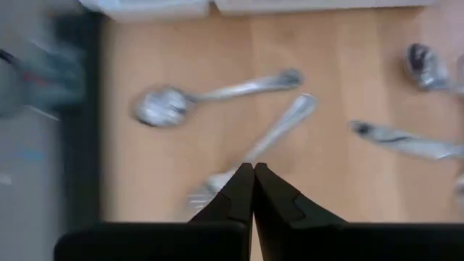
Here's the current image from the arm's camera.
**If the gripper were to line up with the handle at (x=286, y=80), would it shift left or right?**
Right.

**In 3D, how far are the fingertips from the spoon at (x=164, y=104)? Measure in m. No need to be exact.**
Around 0.16 m.

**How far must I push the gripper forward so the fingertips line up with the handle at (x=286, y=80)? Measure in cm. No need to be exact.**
Around 16 cm.

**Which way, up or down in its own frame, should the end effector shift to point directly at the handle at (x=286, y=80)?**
Up.

